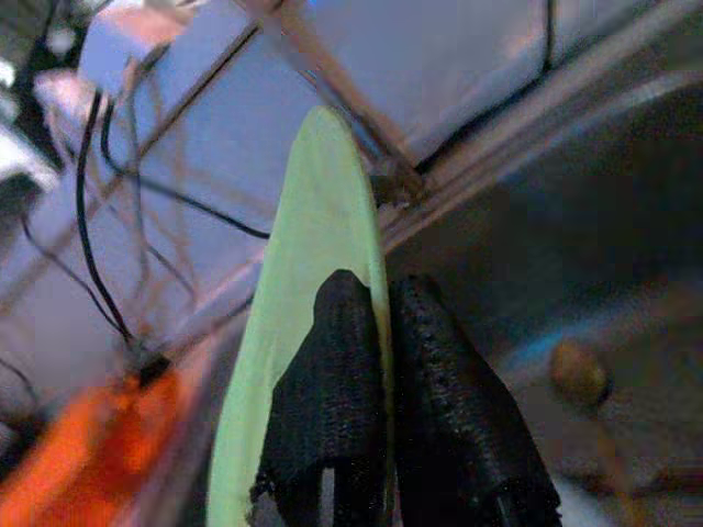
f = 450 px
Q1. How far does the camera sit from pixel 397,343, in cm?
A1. ~7.6 cm

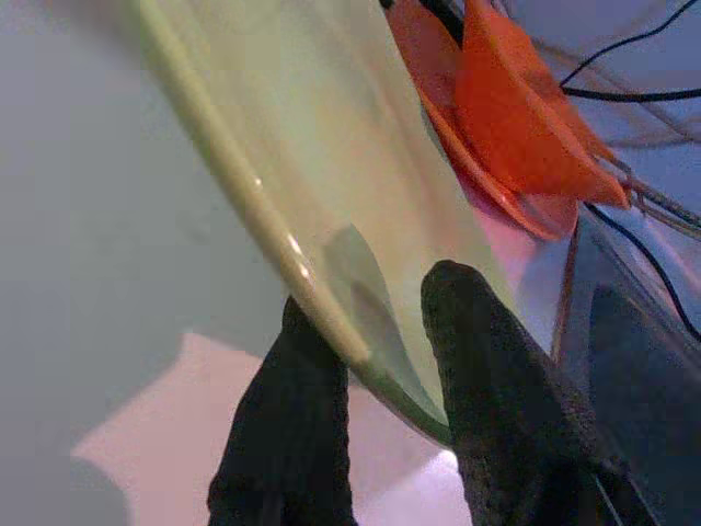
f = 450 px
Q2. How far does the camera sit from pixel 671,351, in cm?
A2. ~39.8 cm

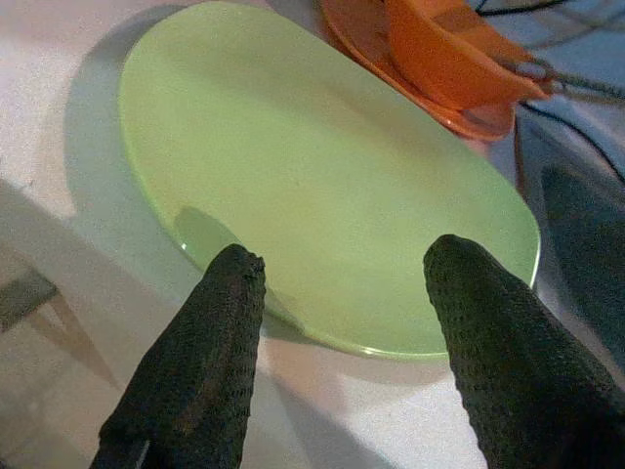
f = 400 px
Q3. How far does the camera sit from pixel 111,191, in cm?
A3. ~13.6 cm

